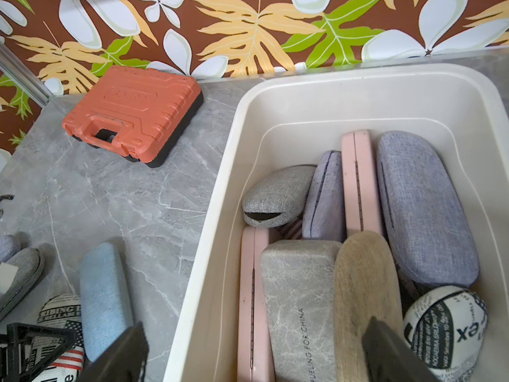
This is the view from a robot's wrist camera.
Prompt: Distance from the end of the fingers to the tan case at (362, 280), please.
Response: 0.101 m

Prompt: Can you tell me the distance from the gripper's fingers to the marbled grey case at (298, 301)?
Response: 0.139 m

Prompt: Are my finger tips less than 0.4 m off from the pink case at (251, 301)?
Response: Yes

